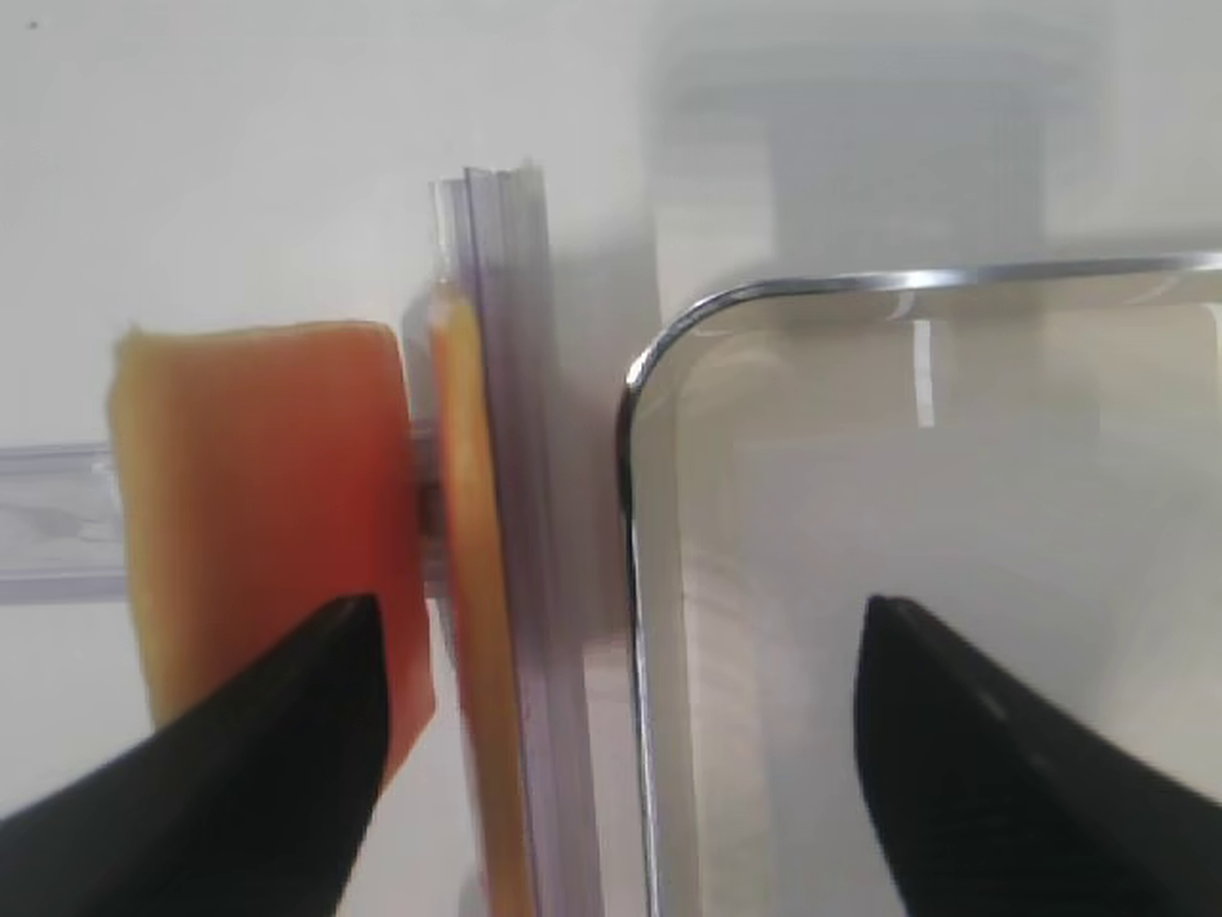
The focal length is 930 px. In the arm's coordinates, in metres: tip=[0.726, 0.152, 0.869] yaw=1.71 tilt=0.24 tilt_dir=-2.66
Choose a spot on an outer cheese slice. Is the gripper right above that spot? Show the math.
Outer cheese slice: pixel (264, 447)
Where the gripper would land: (644, 495)
Error right in the picture: about -0.047 m
Error up in the picture: about 0.024 m
Picture right, in the arm's axes = (cos(yaw), sin(yaw)) = (cos(1.71), sin(1.71)) = (-0.139, 0.990)
Picture up, in the arm's axes = (-sin(yaw), cos(yaw)) = (-0.990, -0.139)
Move = error right * picture right + error up * picture up = -0.047 * (-0.139, 0.990) + 0.024 * (-0.990, -0.139) = (-0.017, -0.050) m
Target = tip + move = (0.726, 0.152) + (-0.017, -0.050) = (0.709, 0.102) m
Distance to move = sqrt((-0.017)^2 + (-0.050)^2) = 0.053 m
Lined up (within 0.02 m)? 0.053 >= 0.02, so no
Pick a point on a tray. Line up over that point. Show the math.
Tray: pixel (986, 444)
Where the gripper would land: (644, 495)
Error right in the picture: about 0.068 m
Error up in the picture: about 0.012 m
Picture right, in the arm's axes = (cos(yaw), sin(yaw)) = (cos(1.71), sin(1.71)) = (-0.139, 0.990)
Picture up, in the arm's axes = (-sin(yaw), cos(yaw)) = (-0.990, -0.139)
Move = error right * picture right + error up * picture up = 0.068 * (-0.139, 0.990) + 0.012 * (-0.990, -0.139) = (-0.021, 0.066) m
Target = tip + move = (0.726, 0.152) + (-0.021, 0.066) = (0.705, 0.218) m
Distance to move = sqrt((-0.021)^2 + 0.066^2) = 0.069 m
Lined up already (within 0.02 m)? 0.069 >= 0.02, so no
